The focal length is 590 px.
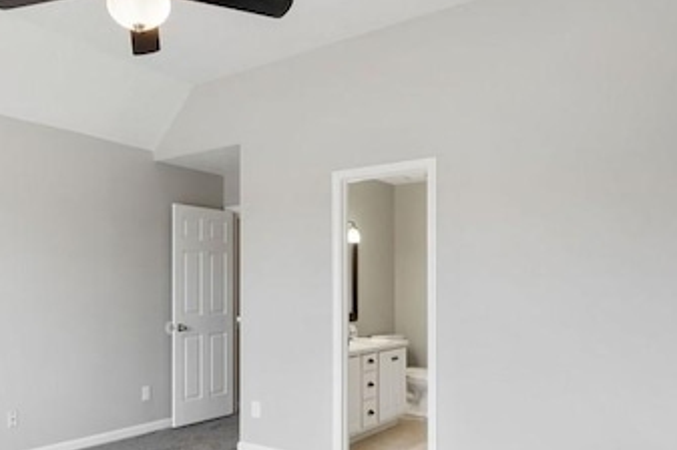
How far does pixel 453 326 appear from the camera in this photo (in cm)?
370

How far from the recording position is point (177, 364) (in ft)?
16.5

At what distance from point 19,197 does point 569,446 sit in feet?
12.5

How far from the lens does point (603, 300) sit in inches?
132

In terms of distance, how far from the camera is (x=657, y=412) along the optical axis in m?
3.18

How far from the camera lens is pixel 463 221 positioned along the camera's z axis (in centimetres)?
374

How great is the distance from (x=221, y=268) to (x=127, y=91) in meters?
1.91

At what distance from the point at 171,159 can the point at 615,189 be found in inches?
132

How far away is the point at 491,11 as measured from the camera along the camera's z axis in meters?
3.79

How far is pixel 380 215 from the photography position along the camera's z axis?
6.50 meters

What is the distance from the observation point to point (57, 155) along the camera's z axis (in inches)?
169

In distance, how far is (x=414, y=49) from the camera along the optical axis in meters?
4.01

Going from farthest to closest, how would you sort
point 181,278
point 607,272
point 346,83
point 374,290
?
point 374,290
point 181,278
point 346,83
point 607,272

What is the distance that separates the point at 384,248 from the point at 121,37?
11.8ft

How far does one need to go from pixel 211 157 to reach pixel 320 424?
8.01 feet

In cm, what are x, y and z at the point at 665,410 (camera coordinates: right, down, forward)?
(154, 92, 316)

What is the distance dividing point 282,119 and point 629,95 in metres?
2.11

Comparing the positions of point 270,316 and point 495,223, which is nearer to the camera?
point 495,223

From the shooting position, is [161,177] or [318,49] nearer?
[318,49]

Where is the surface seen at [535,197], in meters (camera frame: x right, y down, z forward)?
(1.03, -0.12, 3.57)

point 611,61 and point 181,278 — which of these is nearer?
point 611,61

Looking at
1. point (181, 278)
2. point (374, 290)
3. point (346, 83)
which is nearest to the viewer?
point (346, 83)

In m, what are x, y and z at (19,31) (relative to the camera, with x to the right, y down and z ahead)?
(-2.00, -1.22, 3.57)
